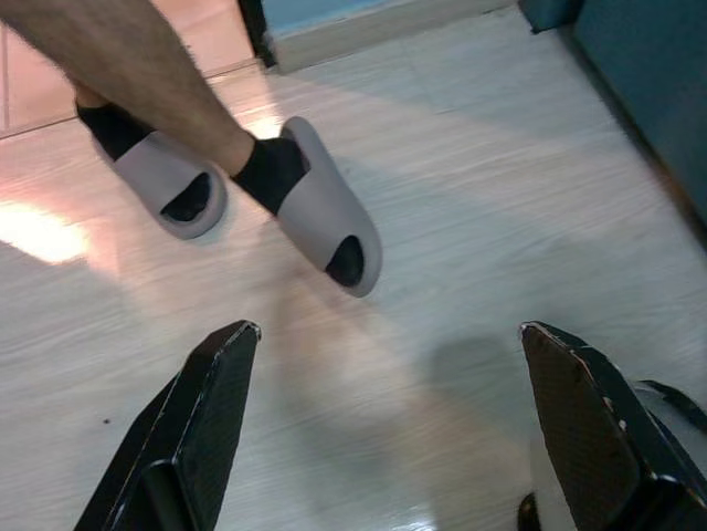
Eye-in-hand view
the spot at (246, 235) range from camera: 0.64 m
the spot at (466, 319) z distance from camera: 0.58 m
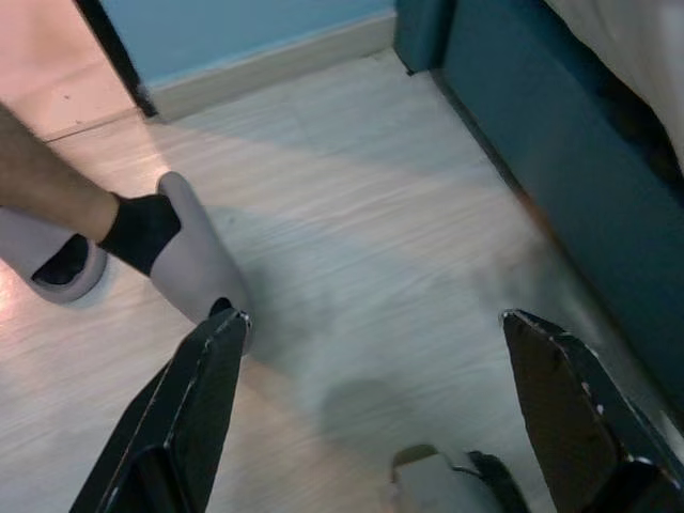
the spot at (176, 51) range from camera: 0.63 m
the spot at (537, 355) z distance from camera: 0.09 m
